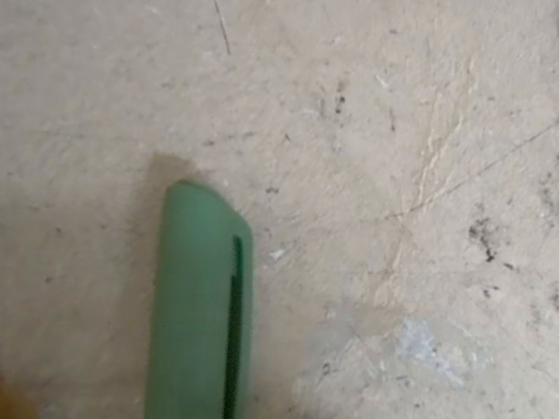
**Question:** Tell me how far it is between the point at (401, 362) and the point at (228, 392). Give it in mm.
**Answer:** 37 mm

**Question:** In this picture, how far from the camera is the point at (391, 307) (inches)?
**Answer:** 4.3 in

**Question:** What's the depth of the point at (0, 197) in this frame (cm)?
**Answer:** 10.1 cm

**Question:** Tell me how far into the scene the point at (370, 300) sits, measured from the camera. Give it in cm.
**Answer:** 10.9 cm

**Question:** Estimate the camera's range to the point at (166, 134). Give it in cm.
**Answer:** 10.8 cm

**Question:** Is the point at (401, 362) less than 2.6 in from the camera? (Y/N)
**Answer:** N

